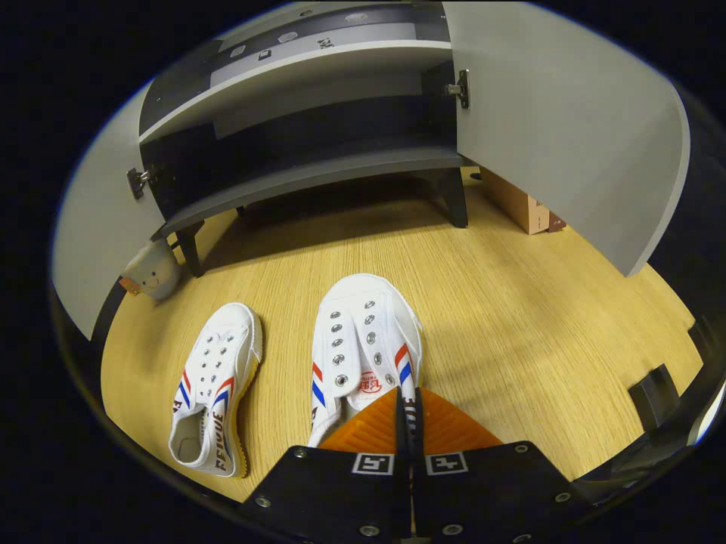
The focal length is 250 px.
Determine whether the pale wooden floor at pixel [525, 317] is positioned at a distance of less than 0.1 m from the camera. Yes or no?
No.
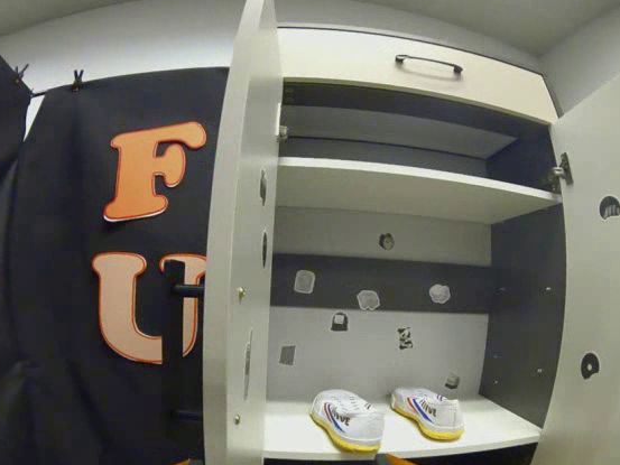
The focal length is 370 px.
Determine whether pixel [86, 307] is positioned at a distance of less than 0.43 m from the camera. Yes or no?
No.
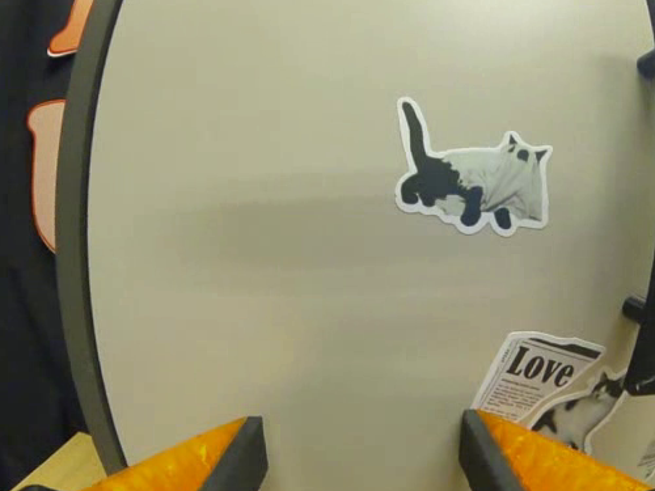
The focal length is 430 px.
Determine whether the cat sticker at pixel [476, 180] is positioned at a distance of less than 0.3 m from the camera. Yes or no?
Yes.
